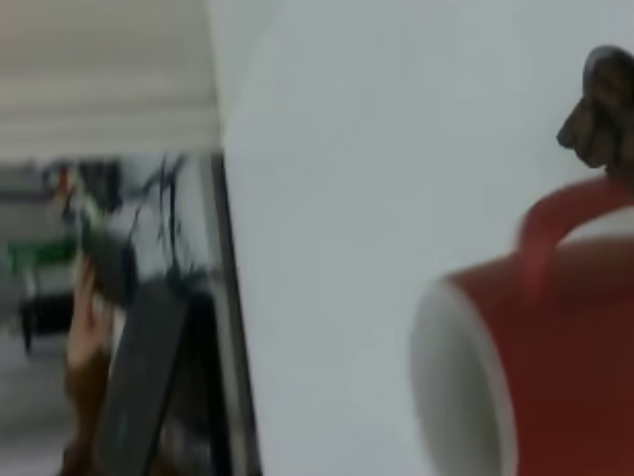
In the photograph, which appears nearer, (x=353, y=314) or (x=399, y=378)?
(x=399, y=378)

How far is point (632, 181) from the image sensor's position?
212 mm

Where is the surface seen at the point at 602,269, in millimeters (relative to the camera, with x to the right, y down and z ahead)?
(87, 10, 377)

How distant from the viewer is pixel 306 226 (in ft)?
2.62

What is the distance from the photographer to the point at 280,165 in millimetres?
833

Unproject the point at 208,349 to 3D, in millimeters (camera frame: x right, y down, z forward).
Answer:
(-122, 126, 1409)

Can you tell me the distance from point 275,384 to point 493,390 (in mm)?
581

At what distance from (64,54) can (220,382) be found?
565mm

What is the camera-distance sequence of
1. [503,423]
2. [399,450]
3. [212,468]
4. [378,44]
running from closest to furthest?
[503,423] < [378,44] < [399,450] < [212,468]

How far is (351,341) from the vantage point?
74.6 centimetres

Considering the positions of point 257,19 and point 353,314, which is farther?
point 257,19

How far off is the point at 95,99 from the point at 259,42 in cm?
16.7

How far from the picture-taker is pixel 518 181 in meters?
0.51

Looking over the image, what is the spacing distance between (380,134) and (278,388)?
1.062 ft

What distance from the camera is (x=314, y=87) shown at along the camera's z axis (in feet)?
2.43

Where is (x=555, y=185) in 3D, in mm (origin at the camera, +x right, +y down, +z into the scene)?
(93, -20, 482)

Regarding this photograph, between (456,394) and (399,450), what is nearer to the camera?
(456,394)

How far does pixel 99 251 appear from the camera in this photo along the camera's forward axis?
2.09 meters

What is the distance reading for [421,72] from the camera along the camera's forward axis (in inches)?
23.22

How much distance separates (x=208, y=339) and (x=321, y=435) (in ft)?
1.93

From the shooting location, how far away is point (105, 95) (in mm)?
946

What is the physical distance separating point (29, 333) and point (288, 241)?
1659mm

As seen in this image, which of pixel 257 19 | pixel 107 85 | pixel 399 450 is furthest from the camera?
pixel 107 85
